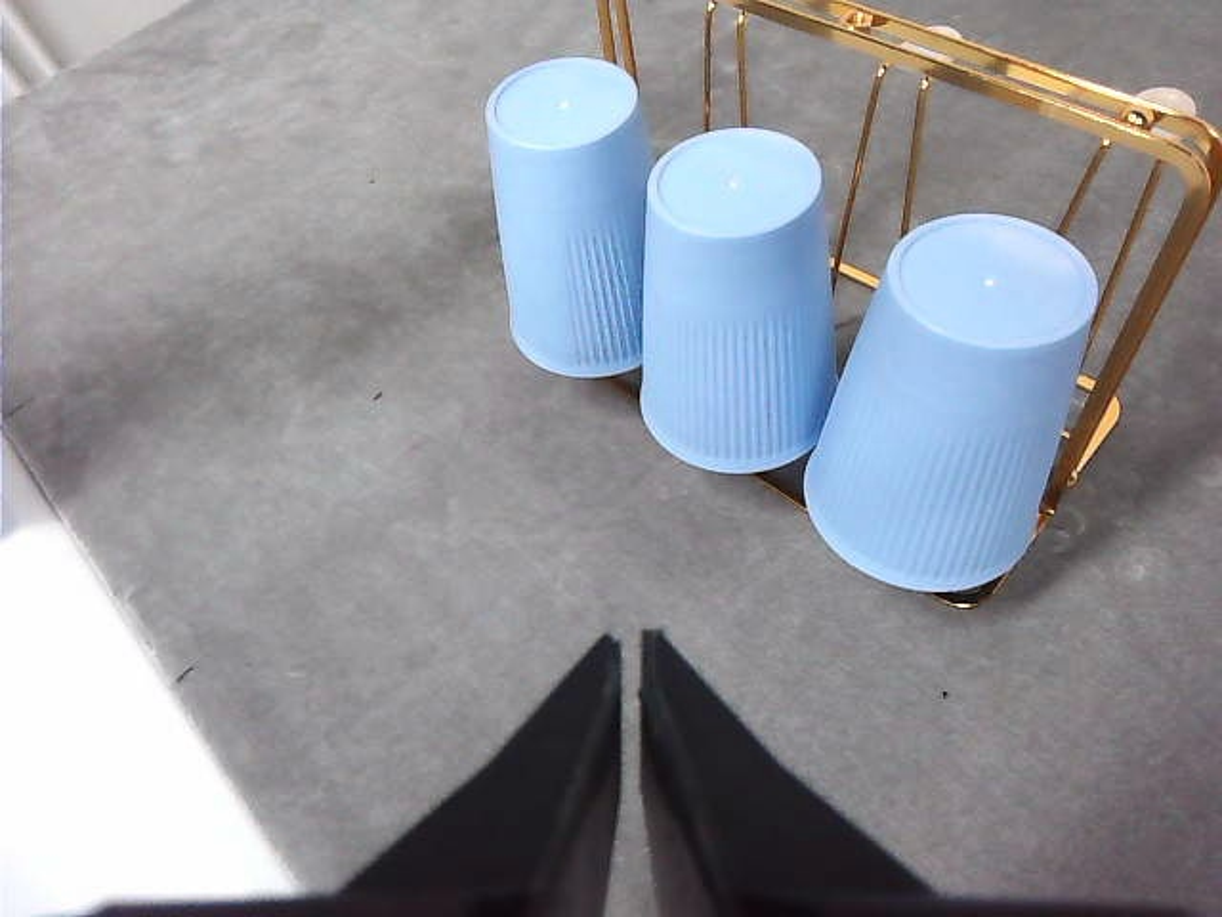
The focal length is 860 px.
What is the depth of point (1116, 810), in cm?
29.2
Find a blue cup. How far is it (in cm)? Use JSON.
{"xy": [930, 463], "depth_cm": 26.2}
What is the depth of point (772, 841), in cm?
7.2
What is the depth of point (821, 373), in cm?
31.2
